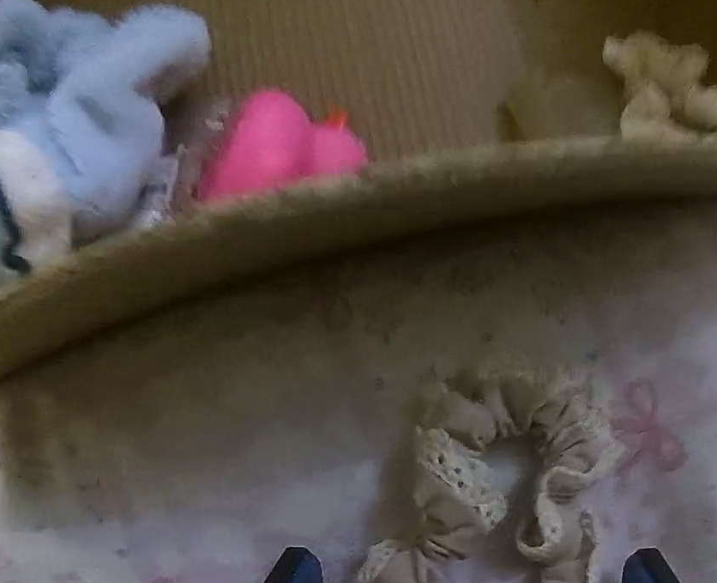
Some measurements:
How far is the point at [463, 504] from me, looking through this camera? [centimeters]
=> The camera is separated from the point at [463, 504] by 9.5cm.
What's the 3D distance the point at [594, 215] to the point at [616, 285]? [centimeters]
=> The point at [594, 215] and the point at [616, 285] are 2.2cm apart.
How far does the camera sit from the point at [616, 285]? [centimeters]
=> The z-distance from the camera to the point at [616, 285] is 12.3cm.
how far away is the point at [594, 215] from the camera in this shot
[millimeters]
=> The distance between the lens and the point at [594, 215] is 132mm.
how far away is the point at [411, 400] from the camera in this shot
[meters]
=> In this image, the depth of the point at [411, 400] is roughly 0.120m.
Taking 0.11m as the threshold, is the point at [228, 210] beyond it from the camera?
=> No
